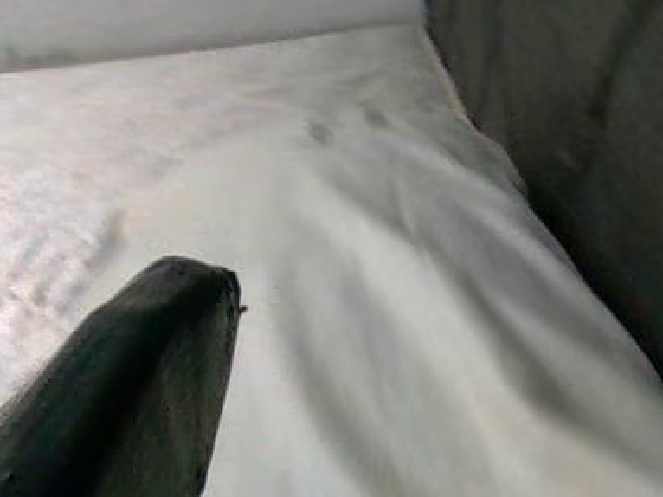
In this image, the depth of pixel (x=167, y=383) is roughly 0.076 meters.
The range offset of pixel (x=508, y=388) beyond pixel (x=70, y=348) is 0.170 meters.
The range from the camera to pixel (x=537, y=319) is 0.273 meters.
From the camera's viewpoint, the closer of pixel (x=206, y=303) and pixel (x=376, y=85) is pixel (x=206, y=303).
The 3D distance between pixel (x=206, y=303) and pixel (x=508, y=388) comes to 0.178 meters.
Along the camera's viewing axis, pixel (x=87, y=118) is 1.127 meters out.
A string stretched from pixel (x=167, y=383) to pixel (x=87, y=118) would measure 1.129 meters.
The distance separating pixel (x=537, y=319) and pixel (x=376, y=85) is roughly 0.830 meters.
